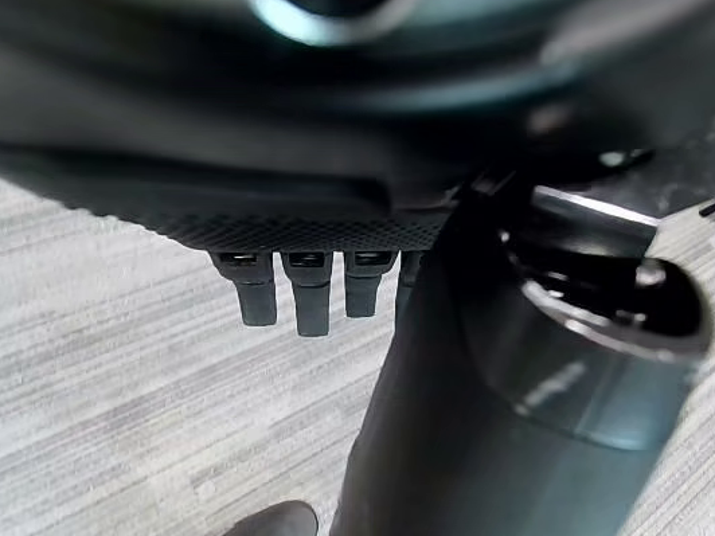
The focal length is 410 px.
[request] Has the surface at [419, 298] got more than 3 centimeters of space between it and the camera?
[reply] Yes.
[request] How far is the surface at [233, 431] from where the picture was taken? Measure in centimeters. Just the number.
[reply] 53.3
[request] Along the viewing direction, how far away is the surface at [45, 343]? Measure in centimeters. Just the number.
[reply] 51.7
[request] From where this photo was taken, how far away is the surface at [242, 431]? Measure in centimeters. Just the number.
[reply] 53.6
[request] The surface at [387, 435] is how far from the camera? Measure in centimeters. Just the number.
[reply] 7.6
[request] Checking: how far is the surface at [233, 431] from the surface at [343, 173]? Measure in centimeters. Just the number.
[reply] 55.1
